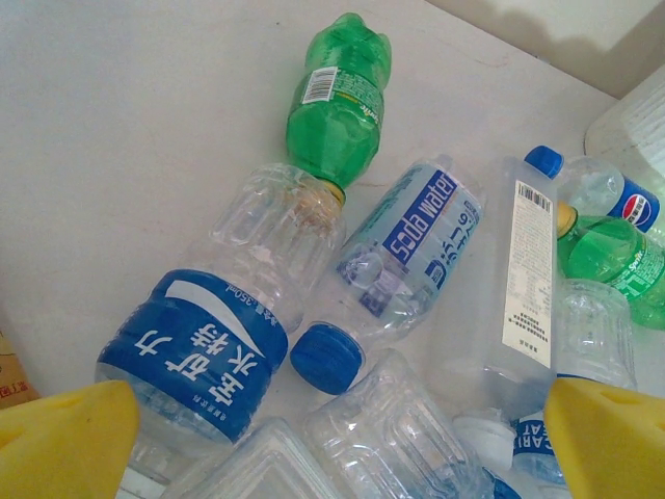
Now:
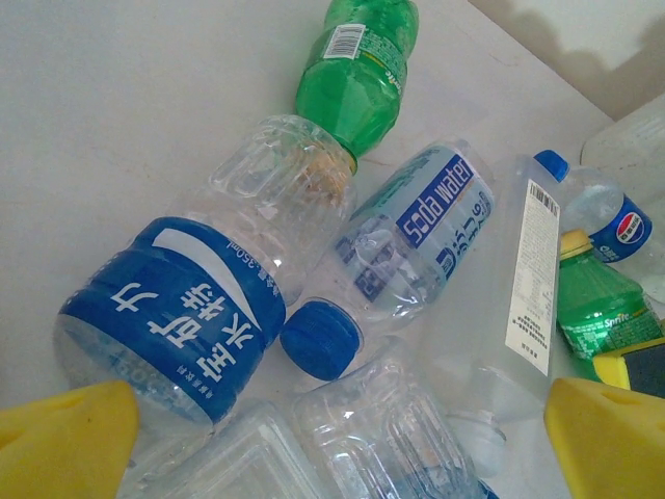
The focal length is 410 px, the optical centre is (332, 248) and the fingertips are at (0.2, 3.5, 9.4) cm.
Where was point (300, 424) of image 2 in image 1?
[312, 440]
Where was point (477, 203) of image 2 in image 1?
[463, 212]
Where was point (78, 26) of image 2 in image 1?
[95, 113]
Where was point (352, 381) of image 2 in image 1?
[352, 395]
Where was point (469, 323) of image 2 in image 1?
[467, 327]
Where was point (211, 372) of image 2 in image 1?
[222, 398]
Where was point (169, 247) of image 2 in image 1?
[179, 297]
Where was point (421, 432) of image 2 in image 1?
[422, 434]
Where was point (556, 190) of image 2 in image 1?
[549, 185]
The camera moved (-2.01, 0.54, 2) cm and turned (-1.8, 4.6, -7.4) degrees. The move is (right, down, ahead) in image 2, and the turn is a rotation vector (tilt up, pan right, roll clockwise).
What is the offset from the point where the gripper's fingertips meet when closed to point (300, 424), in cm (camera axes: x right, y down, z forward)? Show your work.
In image 1: (312, 440)
Lens distortion: small
Without the rotation = (312, 440) rotated by (1.8, -4.6, 7.4) degrees = (256, 420)
Disparity in x = 256 - 300 = -44 px
Pixels from centre = 256 - 332 = -76 px
Depth = (focal length · move right - pixels from centre · move ahead) / disparity = (410 · (-2.01) - (-76) · 2) / (-44) = (-824.1 - (-152)) / (-44) = -672.1 / (-44) = 15.3 cm
Right of the camera = (x - centre x) · depth / focal length = (300 - 332) · 15.3 / 410 = -1.2 cm
Down from the camera = (y - centre y) · depth / focal length = (424 - 248) · 15.3 / 410 = 6.6 cm
From the fingertips = (right, down, depth) - fingertips = (-1.2, 6.6, 15.3) - (0.2, 3.5, 9.4) = (-1.4, 3.1, 5.9) cm
Between the fingers? no
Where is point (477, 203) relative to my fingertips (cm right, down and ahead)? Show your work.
In image 1: (463, 212)
Lens distortion: small
Without the rotation = (463, 212) rotated by (1.8, -4.6, 7.4) degrees = (432, 215)
Disparity in x = 432 - 477 = -45 px
Pixels from centre = 432 - 332 = 100 px
Depth = (focal length · move right - pixels from centre · move ahead) / disparity = (410 · (-2.01) - 100 · 2) / (-45) = (-824.1 - 200) / (-45) = -1024.1 / (-45) = 22.8 cm
Right of the camera = (x - centre x) · depth / focal length = (477 - 332) · 22.8 / 410 = 8.1 cm
Down from the camera = (y - centre y) · depth / focal length = (203 - 248) · 22.8 / 410 = -2.5 cm
From the fingertips = (right, down, depth) - fingertips = (8.1, -2.5, 22.8) - (0.2, 3.5, 9.4) = (7.9, -6.0, 13.4) cm
Between the fingers? no
